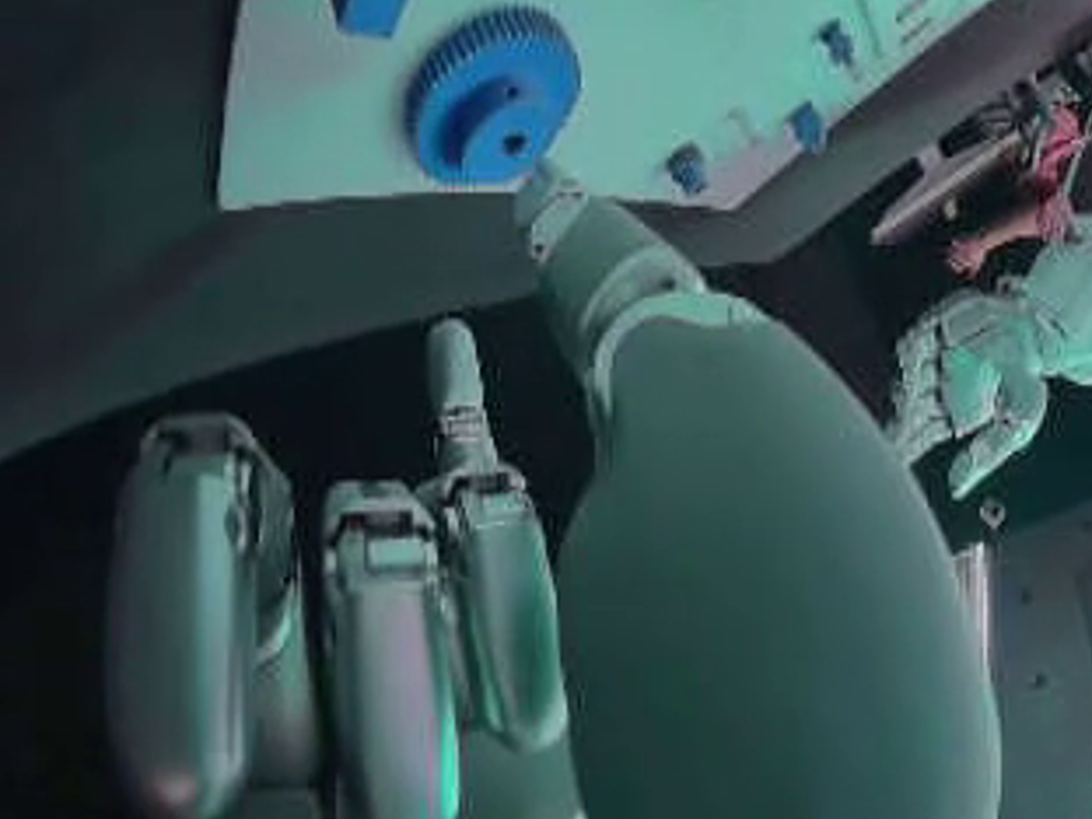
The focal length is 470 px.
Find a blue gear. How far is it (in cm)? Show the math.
Position in the image: (484, 106)
Edge pixels: (440, 181), (541, 13)
Size in pixels = sqrt((541 - 440)^2 + (181 - 13)^2) = 196 px
Actual size: about 5.5 cm
Distance from the camera = focal length * actual size / size in pixels = 470 * 5.5 / 196 = 13.2 cm
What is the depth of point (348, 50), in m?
0.10
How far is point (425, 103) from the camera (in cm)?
12.3
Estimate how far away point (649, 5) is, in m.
0.14
